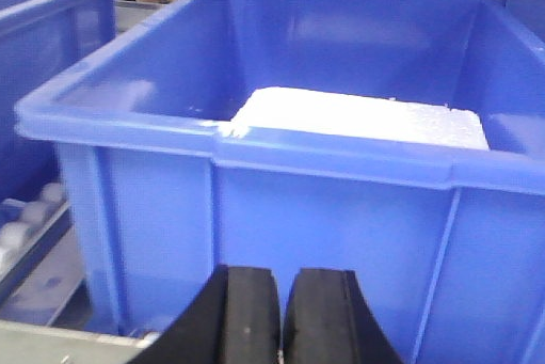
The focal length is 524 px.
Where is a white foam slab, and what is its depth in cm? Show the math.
Location: (355, 120)
Endpoints: (237, 111), (481, 123)
Apparent size = √((481 − 237)² + (123 − 111)²) = 244 px
Actual size ≈ 25.4 cm
Depth = focal length × actual size ÷ apparent size = 524 × 25.4 ÷ 244 = 54.5 cm
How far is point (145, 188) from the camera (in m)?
0.31
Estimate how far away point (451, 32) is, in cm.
66.4
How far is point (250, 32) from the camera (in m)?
0.71
